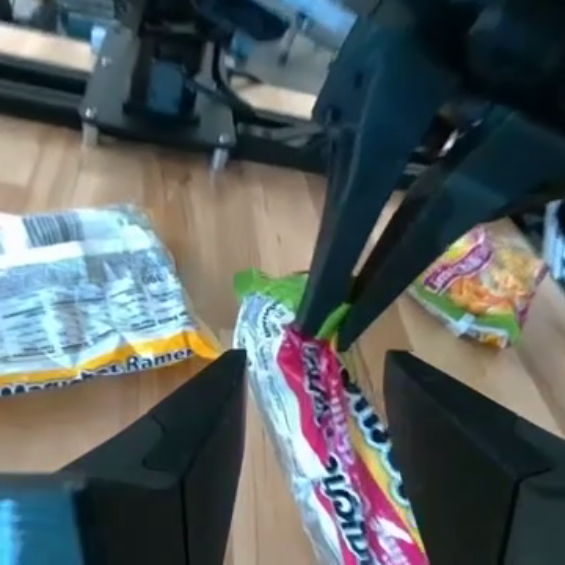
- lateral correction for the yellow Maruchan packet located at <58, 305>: left
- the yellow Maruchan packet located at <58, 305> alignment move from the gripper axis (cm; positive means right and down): [-11.6, 3.7]
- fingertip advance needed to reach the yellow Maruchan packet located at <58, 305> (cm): 13.1
